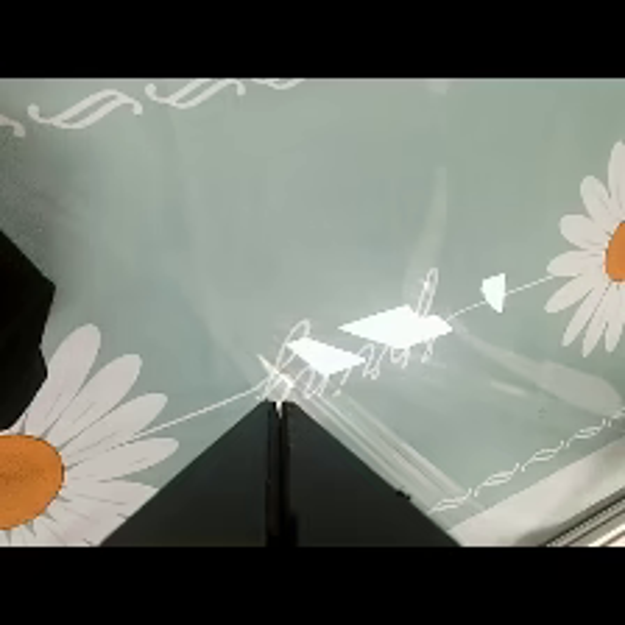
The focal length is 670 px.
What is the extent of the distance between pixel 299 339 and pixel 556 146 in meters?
0.140

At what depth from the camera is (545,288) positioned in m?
0.317

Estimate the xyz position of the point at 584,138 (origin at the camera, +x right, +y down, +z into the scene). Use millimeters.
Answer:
(128, -81, 293)

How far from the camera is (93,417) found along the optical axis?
8.99 inches

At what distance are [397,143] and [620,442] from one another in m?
0.265

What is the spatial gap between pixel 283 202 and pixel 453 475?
0.587 ft

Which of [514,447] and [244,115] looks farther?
[514,447]

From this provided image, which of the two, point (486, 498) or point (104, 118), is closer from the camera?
point (104, 118)

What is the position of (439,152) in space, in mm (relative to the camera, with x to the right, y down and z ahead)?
(57, -66, 258)

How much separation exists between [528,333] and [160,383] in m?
0.184

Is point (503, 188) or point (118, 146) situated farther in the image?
point (503, 188)

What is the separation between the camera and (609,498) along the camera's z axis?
427 millimetres

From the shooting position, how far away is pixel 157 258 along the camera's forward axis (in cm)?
21.9

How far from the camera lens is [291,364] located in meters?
0.261

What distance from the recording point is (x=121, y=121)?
0.198 meters

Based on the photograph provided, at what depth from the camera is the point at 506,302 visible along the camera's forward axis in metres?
0.308

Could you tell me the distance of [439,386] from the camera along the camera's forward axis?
30.7 cm

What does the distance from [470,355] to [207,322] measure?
0.442ft

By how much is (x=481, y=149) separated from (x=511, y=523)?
0.222 metres

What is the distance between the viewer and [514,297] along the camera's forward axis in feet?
1.013

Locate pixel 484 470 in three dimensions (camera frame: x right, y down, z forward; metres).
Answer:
(0.100, 0.076, 0.348)
